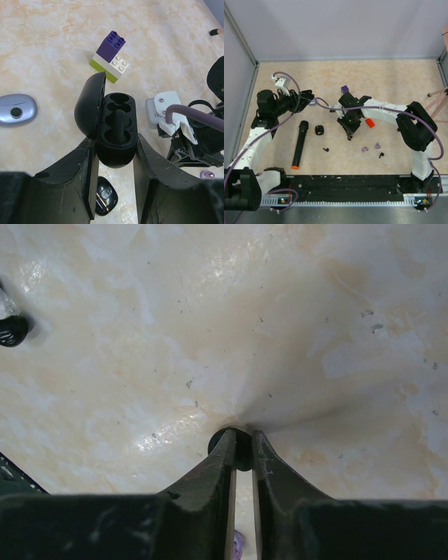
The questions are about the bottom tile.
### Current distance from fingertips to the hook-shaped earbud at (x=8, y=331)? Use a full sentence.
The hook-shaped earbud at (x=8, y=331) sits 12.7 cm from the gripper's fingertips.

